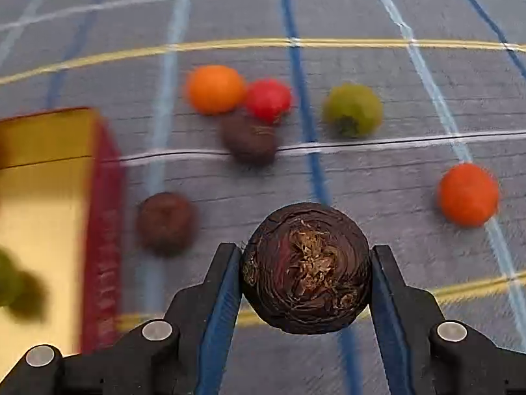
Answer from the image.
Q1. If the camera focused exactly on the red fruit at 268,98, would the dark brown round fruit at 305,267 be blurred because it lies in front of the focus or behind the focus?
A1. in front of the focus

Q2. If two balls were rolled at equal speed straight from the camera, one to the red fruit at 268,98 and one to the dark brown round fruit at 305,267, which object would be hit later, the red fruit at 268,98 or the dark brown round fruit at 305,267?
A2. the red fruit

